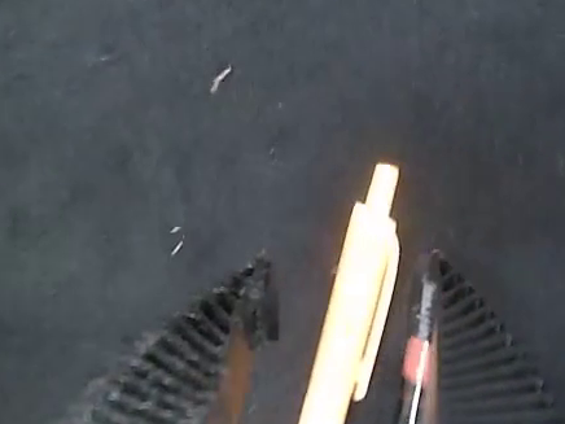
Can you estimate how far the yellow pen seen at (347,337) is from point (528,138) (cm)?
6.5

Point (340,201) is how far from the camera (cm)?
14.4

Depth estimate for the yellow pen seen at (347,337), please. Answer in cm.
14.6

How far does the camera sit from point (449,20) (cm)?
13.2

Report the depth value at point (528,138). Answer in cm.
13.7

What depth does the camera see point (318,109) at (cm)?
13.9

